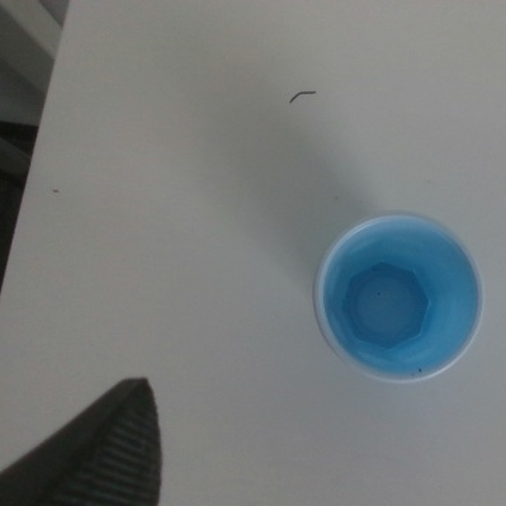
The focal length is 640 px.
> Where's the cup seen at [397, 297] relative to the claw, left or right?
right
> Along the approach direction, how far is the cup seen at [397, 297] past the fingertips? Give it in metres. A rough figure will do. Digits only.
0.22
